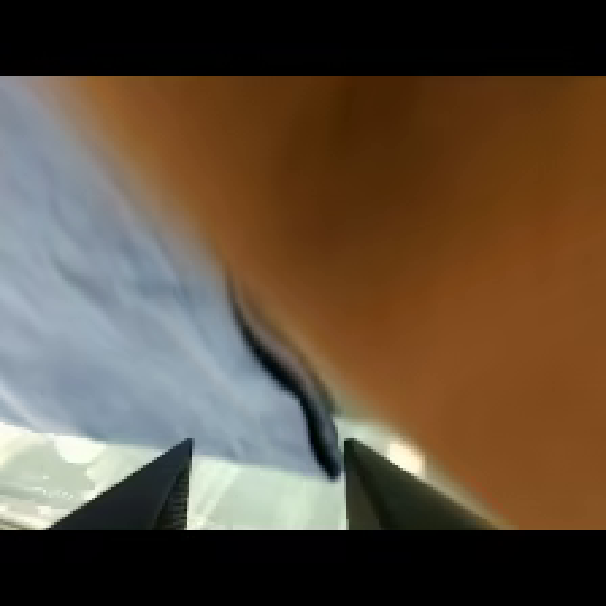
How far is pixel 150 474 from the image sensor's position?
161 mm

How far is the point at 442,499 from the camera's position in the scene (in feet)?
0.485

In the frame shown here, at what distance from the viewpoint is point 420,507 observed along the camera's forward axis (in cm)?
14.2
